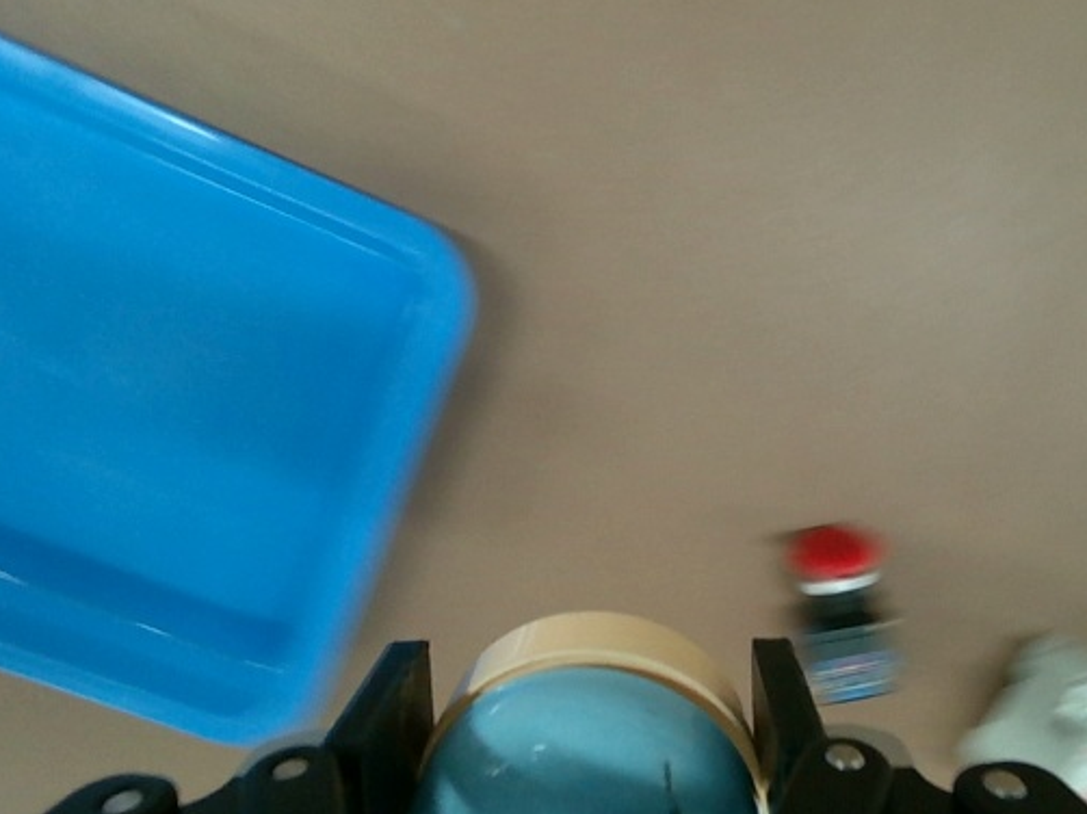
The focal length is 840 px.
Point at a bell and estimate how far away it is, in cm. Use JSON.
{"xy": [585, 767], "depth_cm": 12.4}
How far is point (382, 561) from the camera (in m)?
0.401
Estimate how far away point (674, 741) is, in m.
0.127
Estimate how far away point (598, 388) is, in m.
0.387
